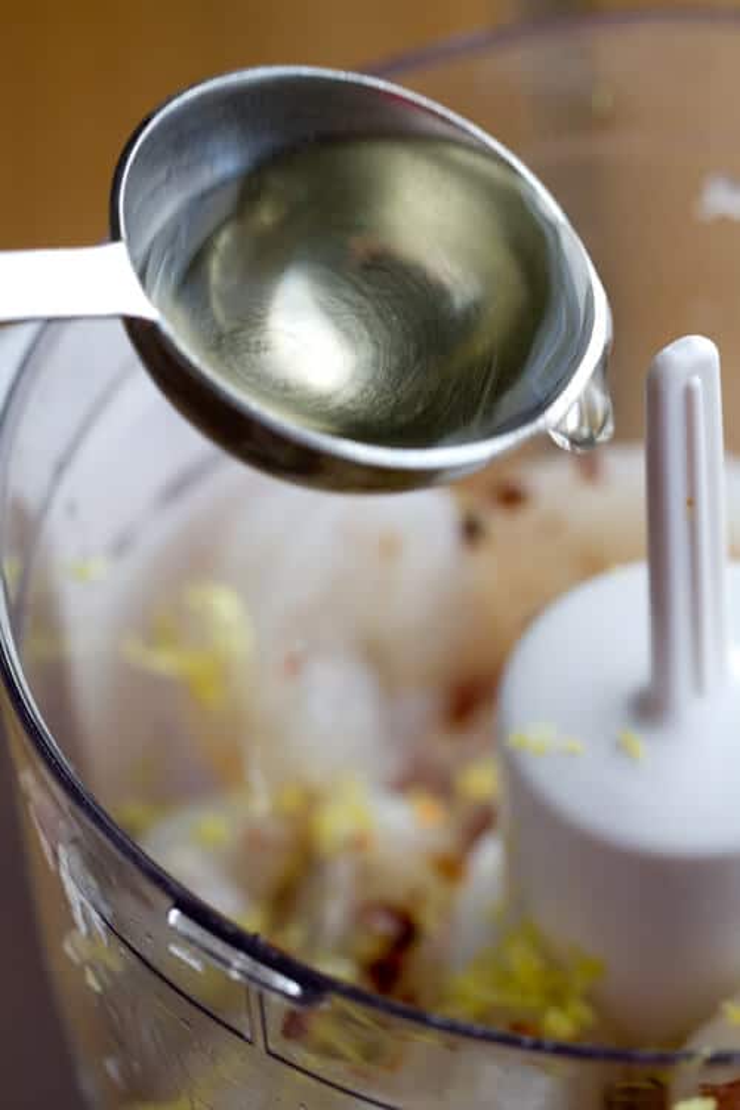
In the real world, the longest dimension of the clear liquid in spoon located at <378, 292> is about 4.1cm.
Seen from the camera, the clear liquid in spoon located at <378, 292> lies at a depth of 27.9cm.
